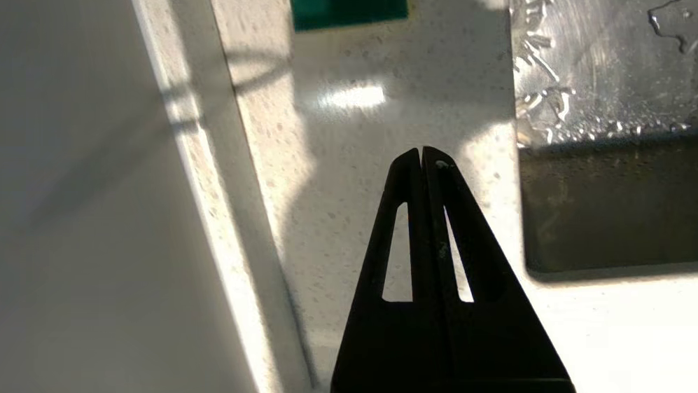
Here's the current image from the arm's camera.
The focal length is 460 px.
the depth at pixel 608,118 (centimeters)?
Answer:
Depth: 43.3 centimeters.
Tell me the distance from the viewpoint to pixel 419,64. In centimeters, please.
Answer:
23.8 centimeters.
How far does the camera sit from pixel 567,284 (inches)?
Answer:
I'd estimate 11.0 inches.
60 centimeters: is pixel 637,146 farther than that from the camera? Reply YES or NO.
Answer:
NO.
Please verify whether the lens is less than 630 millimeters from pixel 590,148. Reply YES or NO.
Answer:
YES.
